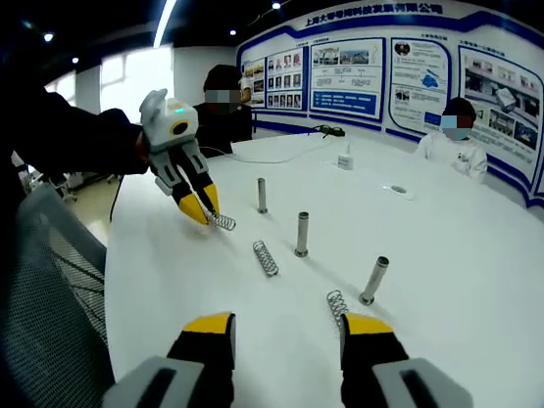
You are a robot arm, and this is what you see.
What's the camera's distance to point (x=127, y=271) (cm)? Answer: 22cm
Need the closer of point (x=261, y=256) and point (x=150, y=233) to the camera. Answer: point (x=261, y=256)
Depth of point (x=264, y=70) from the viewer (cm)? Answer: 332cm
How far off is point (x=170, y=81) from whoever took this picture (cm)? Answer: 339cm
